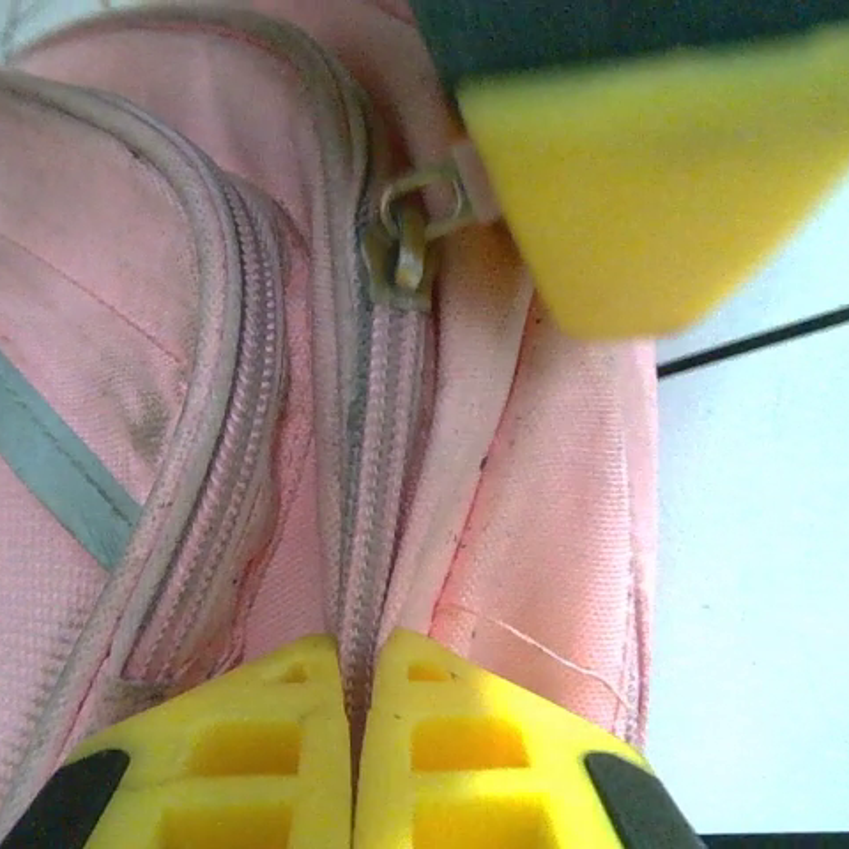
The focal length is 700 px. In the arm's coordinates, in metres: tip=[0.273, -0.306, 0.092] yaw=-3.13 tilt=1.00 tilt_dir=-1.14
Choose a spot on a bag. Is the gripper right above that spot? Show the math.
Bag: at (128, 425)
Spot straight below the gripper: (345, 683)
Gap right in the picture ≈ -0.046 m
Gap up in the picture ≈ 0.048 m
Picture right, in the arm's axes = (cos(yaw), sin(yaw)) = (cos(-3.13), sin(-3.13)) = (-1.000, -0.012)
Picture up, in the arm's axes = (-sin(yaw), cos(yaw)) = (0.012, -1.000)
Move = gap right × picture right + gap up × picture up = -0.046 × (-1.000, -0.012) + 0.048 × (0.012, -1.000) = (0.047, -0.047) m
Goal = tip + move = (0.273, -0.306) + (0.047, -0.047) = (0.320, -0.353) m
Length of the move = √(0.047² + (-0.047)²) = 0.066 m
Lined up (within 0.02 m)? 0.066 ≥ 0.02, so no
